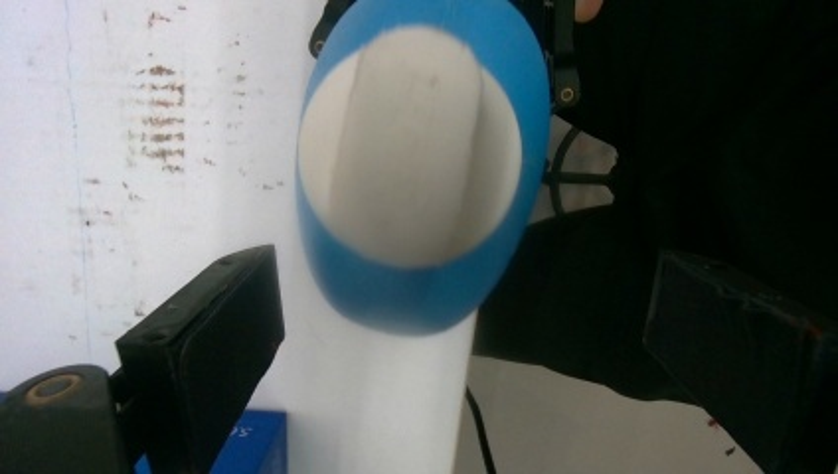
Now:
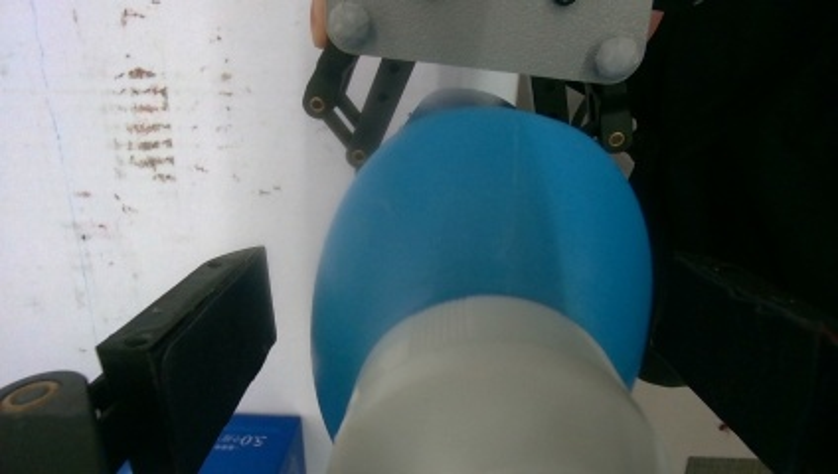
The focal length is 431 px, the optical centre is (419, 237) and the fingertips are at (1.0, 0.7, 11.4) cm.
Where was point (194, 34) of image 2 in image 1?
[215, 38]
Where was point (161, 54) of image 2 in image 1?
[182, 54]
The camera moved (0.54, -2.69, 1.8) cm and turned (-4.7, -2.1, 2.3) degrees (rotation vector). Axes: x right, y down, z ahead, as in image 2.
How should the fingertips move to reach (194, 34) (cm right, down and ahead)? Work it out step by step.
Same point in image 1: (215, 38)
Lens distortion: small
Without the rotation = (215, 38) rotated by (4.7, 2.1, -2.3) degrees = (217, 6)
Parallax in y = 6 − 34 = -28 px
Pixels from centre = 6 − 237 = -231 px
Depth = (focal length × move down − pixels from centre × move ahead) / parallax = (431 × (-2.69) − (-231) × 1.8) / (-28) = (-1159.39 − (-415.8)) / (-28) = -743.59 / (-28) = 26.6 cm
Right of the camera ≈ -14.0 cm
Down from the camera ≈ -12.7 cm
From the fingertips = (right, down, depth) − fingertips = (-14.0, -12.7, 26.6) − (1.0, 0.7, 11.4) = (-15.0, -13.4, 15.2) cm
Is that point where the fingertips would close? no
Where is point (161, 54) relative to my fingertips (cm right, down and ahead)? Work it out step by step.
Same point in image 1: (182, 54)
Lens distortion: small
Without the rotation = (182, 54) rotated by (4.7, 2.1, -2.3) degrees = (186, 25)
Parallax in y = 25 − 54 = -29 px
Pixels from centre = 25 − 237 = -212 px
Depth = (focal length × move down − pixels from centre × move ahead) / parallax = (431 × (-2.69) − (-212) × 1.8) / (-29) = (-1159.39 − (-381.6)) / (-29) = -777.79 / (-29) = 26.8 cm
Right of the camera ≈ -16.3 cm
Down from the camera ≈ -11.5 cm
From the fingertips = (right, down, depth) − fingertips = (-16.3, -11.5, 26.8) − (1.0, 0.7, 11.4) = (-17.3, -12.2, 15.4) cm
Is that point where the fingertips would close? no
